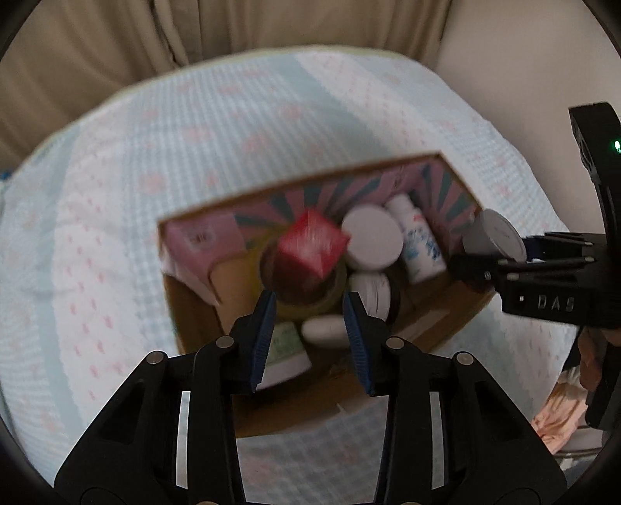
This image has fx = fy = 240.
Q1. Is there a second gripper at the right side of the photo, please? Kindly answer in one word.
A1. Yes

Q2. So which is further, the tape roll @ column 306, row 295 or the bedspread @ column 116, row 232?
A2. the bedspread

Q3. How far off is the metal can @ column 493, row 237 from whoever took this picture (mm)? No need to be exact.
A3. 125 mm

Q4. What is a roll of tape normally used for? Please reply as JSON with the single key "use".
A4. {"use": "sticking or sealing things together"}

Q5. Depth difference? the white bottle @ column 420, row 241 vs. pixel column 277, row 192. Use mm. No need to be exact.
A5. 48 mm

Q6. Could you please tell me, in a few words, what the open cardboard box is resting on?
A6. A pale patterned cloth

